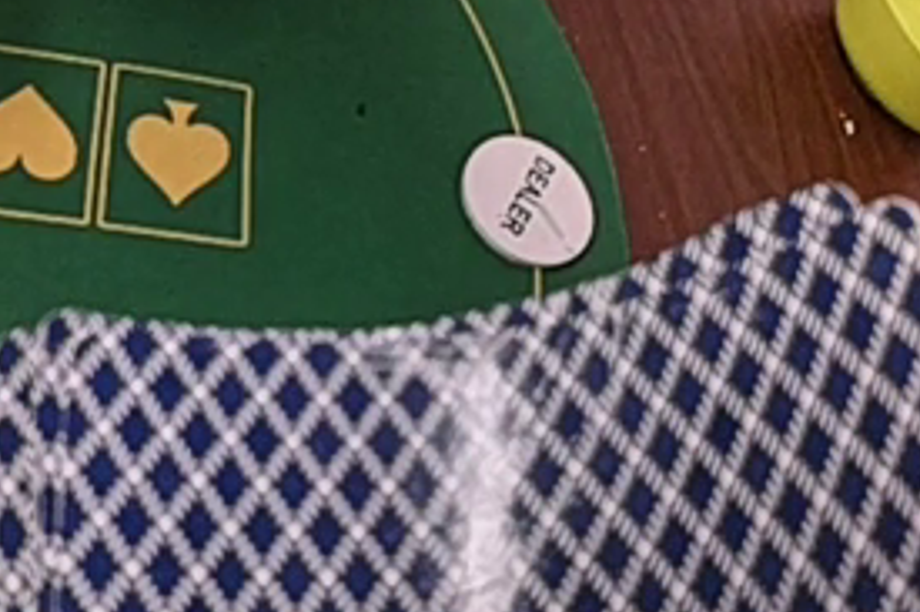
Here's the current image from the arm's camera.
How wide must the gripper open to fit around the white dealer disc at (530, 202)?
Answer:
around 0.048 m
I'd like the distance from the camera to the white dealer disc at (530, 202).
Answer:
around 0.361 m
